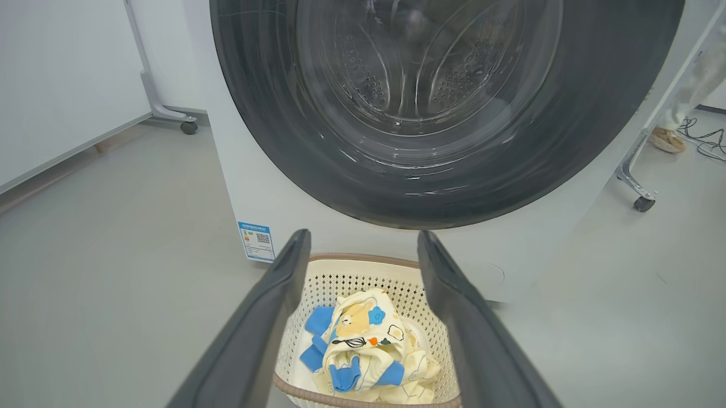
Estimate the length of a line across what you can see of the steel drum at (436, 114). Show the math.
Physical size ≈ 45.8 cm
Endpoints: (239, 114), (633, 114)
Size in the image = 633 - 239 = 394 px
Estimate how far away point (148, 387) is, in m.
0.418
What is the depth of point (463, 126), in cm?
38.5
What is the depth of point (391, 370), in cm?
36.6
